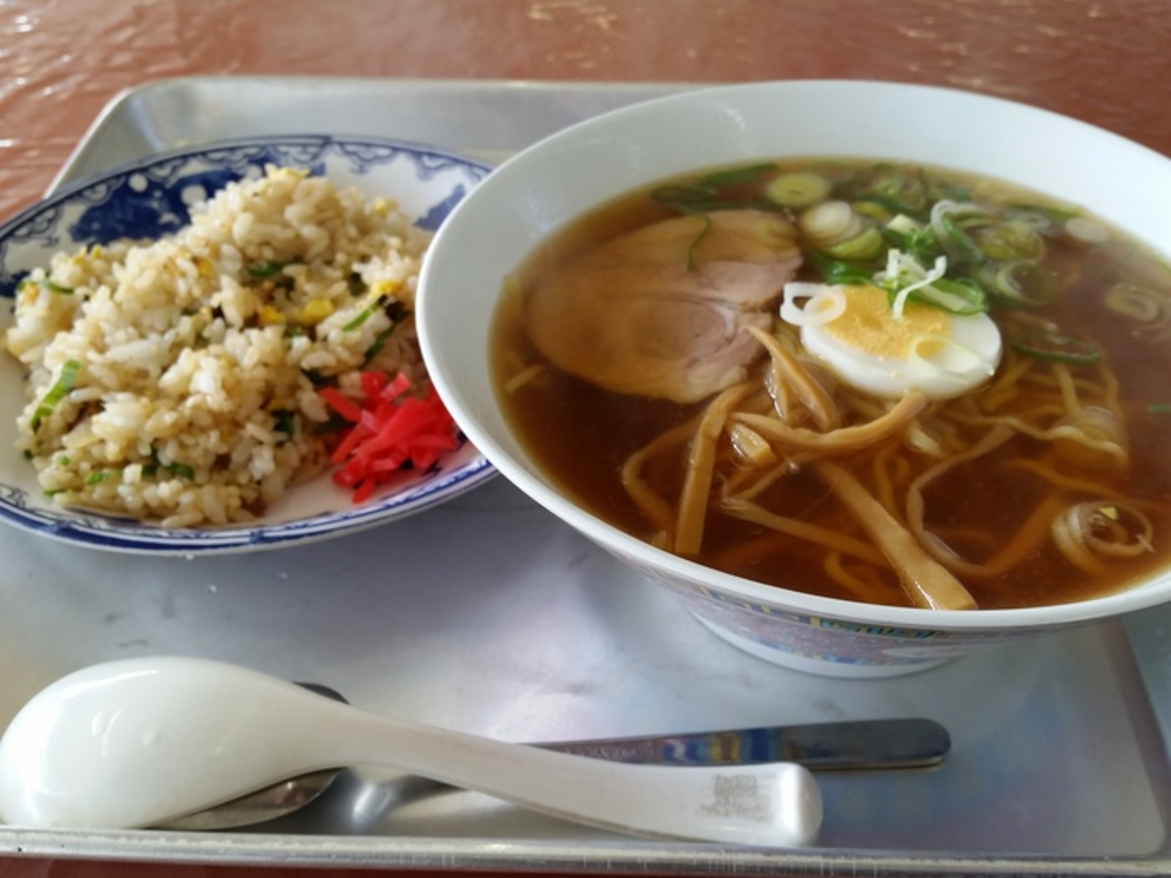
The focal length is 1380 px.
Let me know the length of the chopped green onion near column 1054, row 347. [centimetres] Format: JSON Answer: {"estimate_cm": 2.3}
how long is the boiled egg half actually, not in the image
[centimetres] Format: JSON Answer: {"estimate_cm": 5.4}
Distance from the chashu pork slice near column 664, row 305 to the boiled egg half near column 892, row 342? [centimetres] Format: JSON Answer: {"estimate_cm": 5.9}
